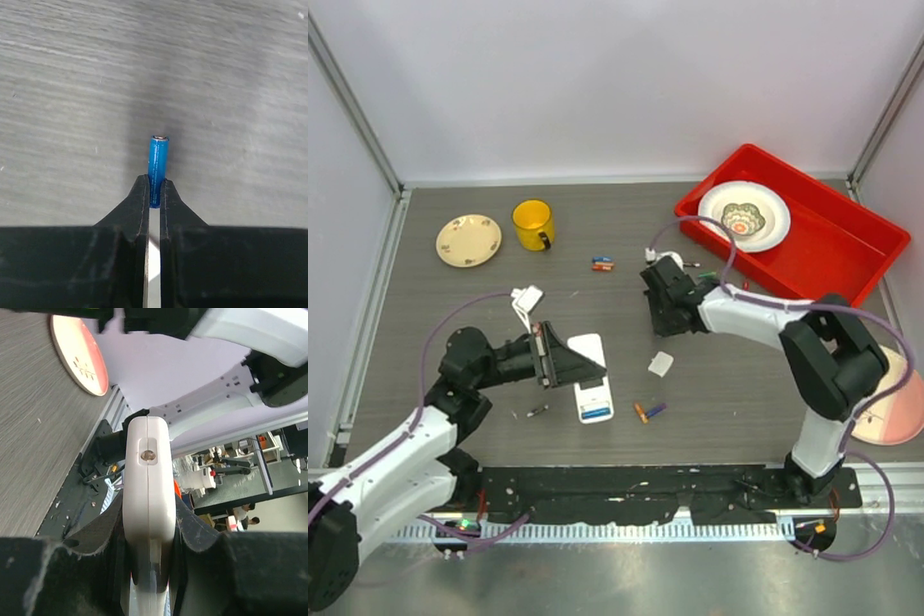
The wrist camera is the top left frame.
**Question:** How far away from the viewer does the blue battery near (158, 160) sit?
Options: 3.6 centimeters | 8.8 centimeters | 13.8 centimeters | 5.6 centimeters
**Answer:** 13.8 centimeters

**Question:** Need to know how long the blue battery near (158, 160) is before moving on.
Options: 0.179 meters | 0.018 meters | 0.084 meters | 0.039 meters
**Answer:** 0.039 meters

